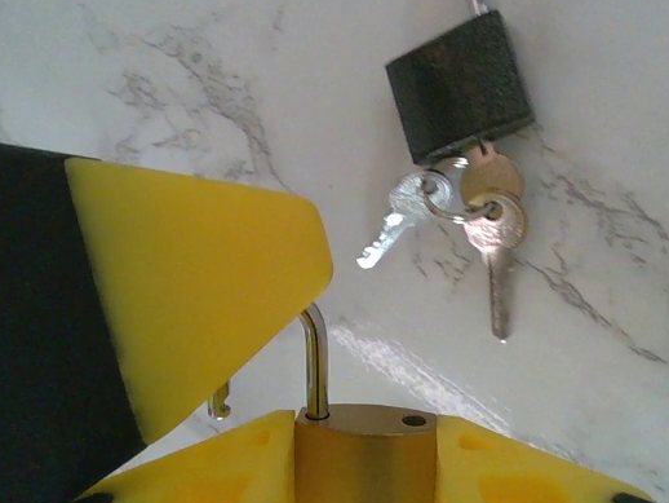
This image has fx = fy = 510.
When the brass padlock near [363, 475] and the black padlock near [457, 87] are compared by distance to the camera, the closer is the brass padlock.
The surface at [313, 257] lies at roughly 8cm from the camera.
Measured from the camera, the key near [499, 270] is 13cm away.
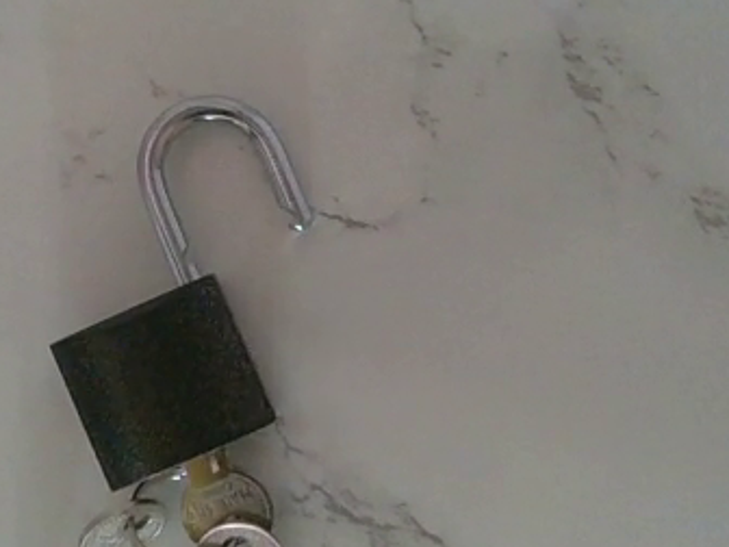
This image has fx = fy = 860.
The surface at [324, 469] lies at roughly 15cm from the camera.
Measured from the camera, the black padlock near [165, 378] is 14cm away.
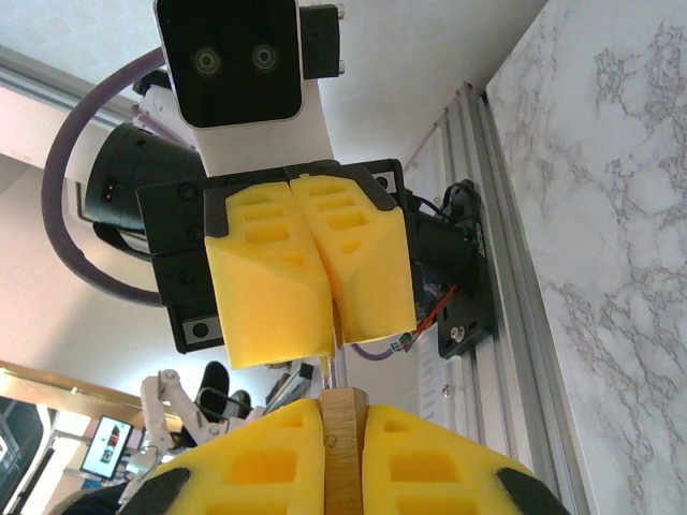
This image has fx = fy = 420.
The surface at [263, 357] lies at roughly 10cm from the camera.
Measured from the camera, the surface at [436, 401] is 38cm away.
